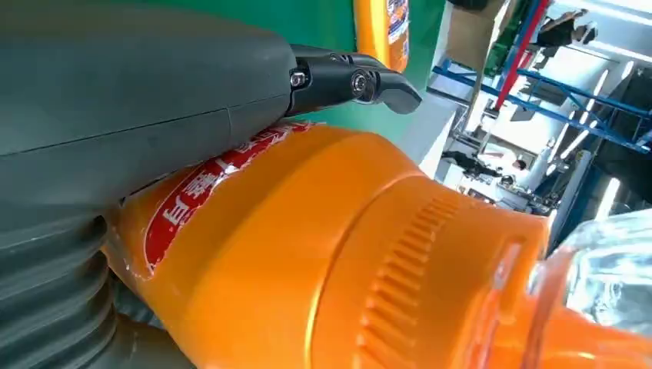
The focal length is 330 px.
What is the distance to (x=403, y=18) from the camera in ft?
1.42

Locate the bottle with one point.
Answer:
[323, 253]

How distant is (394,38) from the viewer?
43.8cm
